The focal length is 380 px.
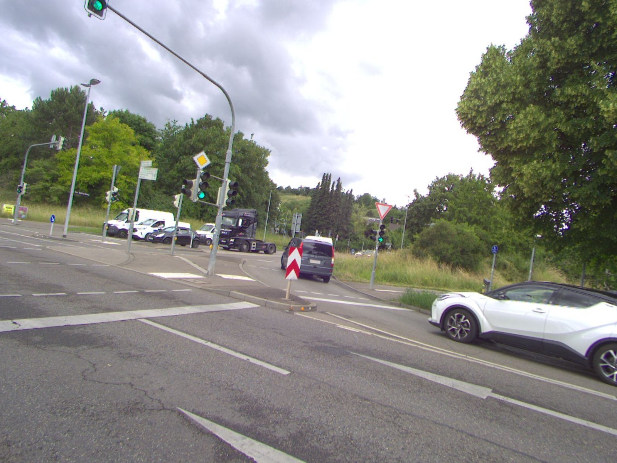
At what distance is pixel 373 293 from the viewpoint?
16.7 meters

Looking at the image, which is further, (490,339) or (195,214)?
(195,214)

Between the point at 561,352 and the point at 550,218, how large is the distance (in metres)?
6.36

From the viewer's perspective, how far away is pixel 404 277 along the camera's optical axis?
2225cm

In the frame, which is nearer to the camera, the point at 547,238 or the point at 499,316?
the point at 499,316

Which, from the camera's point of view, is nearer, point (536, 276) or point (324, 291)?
point (324, 291)

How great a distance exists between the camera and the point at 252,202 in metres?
63.2

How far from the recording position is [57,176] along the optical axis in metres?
45.9

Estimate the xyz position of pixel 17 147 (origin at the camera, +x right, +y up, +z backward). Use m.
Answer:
(-37.44, 10.38, -50.28)

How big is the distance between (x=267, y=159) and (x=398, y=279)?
43595 millimetres

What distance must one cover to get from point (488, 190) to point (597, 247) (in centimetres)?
2512

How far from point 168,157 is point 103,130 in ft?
49.5

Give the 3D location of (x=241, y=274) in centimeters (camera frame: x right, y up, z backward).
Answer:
(-254, -158, -1442)

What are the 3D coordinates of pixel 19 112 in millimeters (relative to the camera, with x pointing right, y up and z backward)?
(-41908, 16615, -56781)

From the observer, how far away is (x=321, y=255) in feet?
57.0

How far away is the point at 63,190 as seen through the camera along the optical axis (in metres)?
44.7

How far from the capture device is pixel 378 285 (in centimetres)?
2005

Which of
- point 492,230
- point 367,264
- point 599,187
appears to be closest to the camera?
point 599,187

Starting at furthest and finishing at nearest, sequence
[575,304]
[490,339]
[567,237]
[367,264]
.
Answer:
[367,264]
[567,237]
[490,339]
[575,304]

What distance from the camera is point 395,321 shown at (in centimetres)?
938

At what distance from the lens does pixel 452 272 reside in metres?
26.0

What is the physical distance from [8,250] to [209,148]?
45.4 metres

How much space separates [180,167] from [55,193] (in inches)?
634
